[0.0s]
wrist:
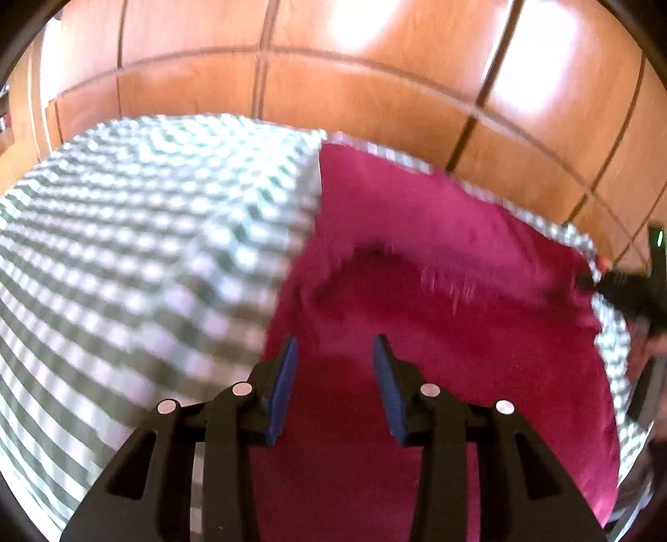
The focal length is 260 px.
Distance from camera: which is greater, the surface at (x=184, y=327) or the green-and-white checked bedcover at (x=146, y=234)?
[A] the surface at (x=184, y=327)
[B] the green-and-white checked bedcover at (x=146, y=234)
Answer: [B]
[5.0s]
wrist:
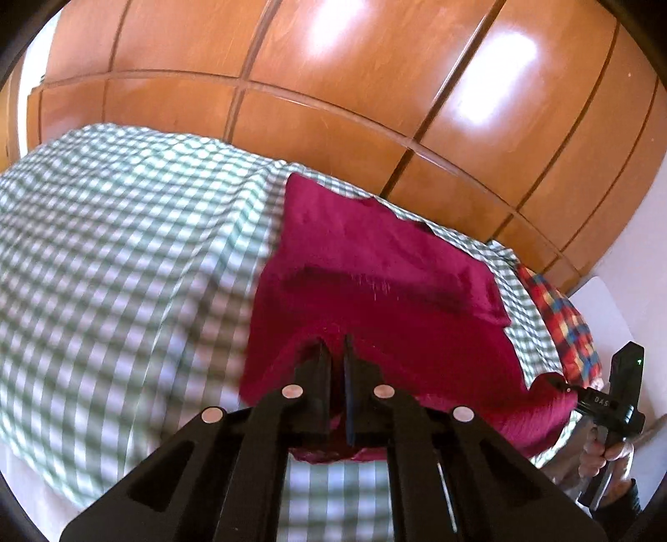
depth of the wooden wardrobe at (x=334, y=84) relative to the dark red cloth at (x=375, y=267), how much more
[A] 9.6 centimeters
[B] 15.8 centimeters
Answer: [A]
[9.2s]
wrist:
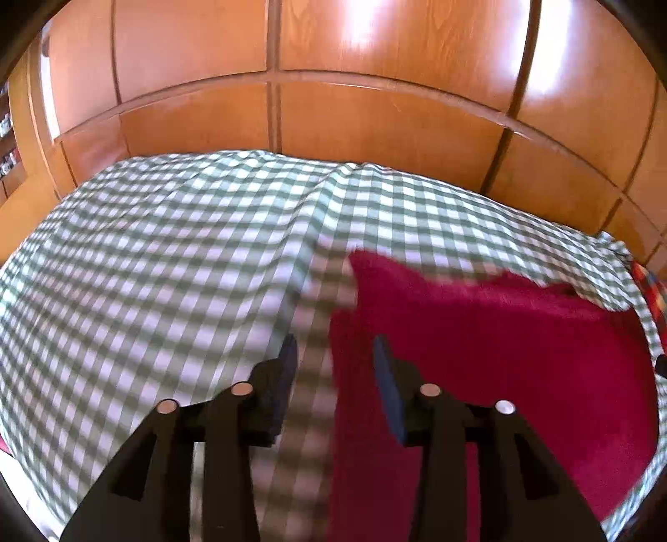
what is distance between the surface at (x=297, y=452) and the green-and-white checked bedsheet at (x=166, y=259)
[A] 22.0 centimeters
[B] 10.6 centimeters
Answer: [A]
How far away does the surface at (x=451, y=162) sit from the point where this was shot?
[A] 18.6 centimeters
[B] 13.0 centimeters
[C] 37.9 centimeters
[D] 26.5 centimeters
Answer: [C]
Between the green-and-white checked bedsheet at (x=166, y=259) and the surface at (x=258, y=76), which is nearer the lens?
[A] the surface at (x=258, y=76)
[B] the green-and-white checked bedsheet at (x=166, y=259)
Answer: [B]
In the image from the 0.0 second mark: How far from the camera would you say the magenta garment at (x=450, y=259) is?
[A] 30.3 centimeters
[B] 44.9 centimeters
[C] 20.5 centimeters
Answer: [C]
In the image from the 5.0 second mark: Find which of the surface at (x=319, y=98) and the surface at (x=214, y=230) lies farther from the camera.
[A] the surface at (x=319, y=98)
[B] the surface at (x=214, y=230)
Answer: [A]
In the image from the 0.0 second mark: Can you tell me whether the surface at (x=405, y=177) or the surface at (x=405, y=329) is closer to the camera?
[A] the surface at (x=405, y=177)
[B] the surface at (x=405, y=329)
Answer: [B]
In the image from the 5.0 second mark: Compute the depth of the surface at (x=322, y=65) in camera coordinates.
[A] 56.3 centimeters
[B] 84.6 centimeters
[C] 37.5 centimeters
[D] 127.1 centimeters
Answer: [C]
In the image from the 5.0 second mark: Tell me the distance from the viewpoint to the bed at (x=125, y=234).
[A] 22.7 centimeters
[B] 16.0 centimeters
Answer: [A]
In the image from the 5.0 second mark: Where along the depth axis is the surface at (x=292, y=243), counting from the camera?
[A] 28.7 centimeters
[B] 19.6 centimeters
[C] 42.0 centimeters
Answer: [A]
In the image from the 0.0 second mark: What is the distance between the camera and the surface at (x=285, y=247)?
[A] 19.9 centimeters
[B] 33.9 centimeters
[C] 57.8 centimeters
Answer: [A]
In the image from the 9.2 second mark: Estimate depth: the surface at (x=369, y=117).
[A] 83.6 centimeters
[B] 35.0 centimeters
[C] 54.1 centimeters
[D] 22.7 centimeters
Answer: [B]
